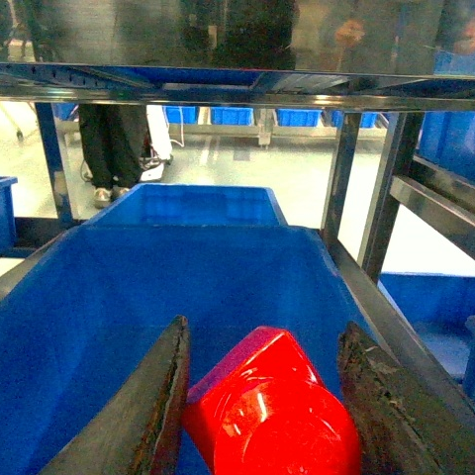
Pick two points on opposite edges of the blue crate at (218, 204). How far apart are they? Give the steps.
True size ≈ 34.1 cm
Endpoints: (113, 204), (277, 204)
Apparent size = 277 − 113 = 164 px
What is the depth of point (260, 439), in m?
0.072
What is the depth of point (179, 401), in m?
0.082
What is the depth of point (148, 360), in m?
0.078
